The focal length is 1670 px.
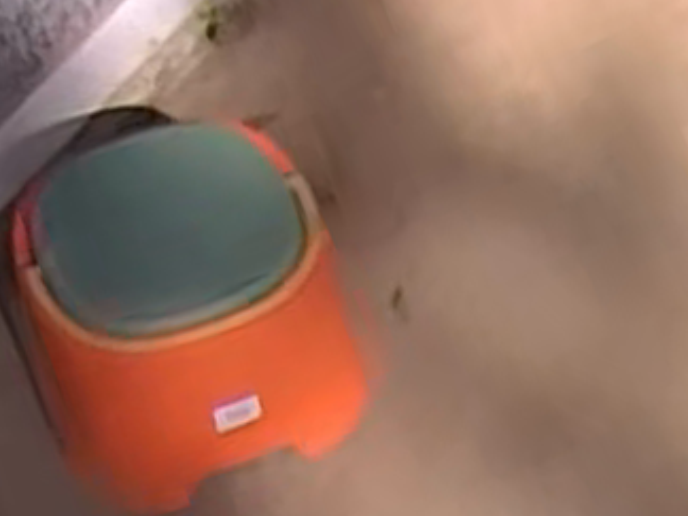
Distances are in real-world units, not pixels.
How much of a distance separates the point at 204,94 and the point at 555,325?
49.3cm

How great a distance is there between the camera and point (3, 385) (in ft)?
5.360

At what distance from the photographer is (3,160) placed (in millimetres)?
1738

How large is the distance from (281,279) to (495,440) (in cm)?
30.1

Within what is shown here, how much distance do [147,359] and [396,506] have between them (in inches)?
10.30

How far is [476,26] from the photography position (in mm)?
1922

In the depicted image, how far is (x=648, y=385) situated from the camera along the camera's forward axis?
1572mm

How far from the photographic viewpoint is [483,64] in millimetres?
1882

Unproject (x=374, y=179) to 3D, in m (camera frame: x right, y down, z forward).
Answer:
(0.033, -0.085, 1.809)

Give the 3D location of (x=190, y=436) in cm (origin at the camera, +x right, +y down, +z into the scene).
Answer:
(-13.6, 15.8, 147.6)

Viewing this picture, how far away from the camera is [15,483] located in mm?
1595

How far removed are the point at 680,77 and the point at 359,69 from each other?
35.5 centimetres

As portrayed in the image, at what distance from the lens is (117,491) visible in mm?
1547

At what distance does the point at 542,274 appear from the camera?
1.688 metres

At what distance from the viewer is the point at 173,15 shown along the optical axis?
188.7 centimetres

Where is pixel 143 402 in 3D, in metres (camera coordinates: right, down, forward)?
(-0.176, 0.126, 1.461)
